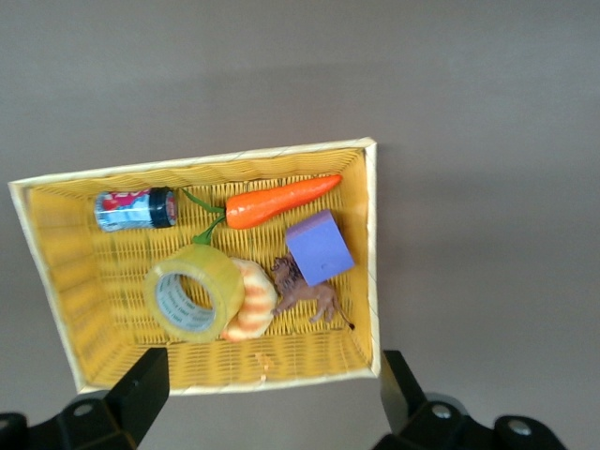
Prompt: To make the tape's bounding box enclose the purple block @ x=315, y=243 as well, do you extend it on the right or left side?
Response: right

Prompt: Is the tape the wrong answer to 'which is more to the left in this image, the tape or the purple block @ x=315, y=243?'
Response: no

